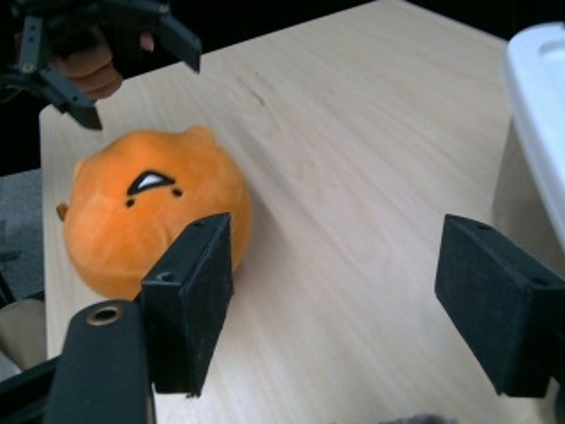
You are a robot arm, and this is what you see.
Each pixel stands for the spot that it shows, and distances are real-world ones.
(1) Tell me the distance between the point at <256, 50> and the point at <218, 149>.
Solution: 36.8 cm
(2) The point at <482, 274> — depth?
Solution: 7.9 cm
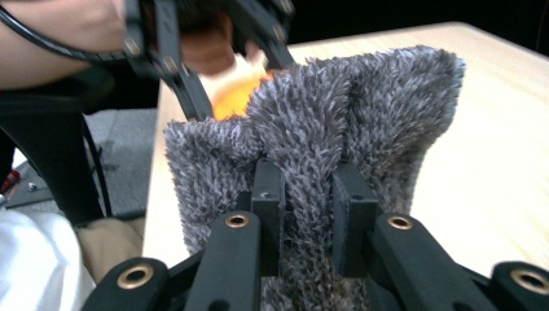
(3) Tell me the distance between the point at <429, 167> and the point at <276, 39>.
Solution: 20.8 cm
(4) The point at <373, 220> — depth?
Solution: 7.5 cm
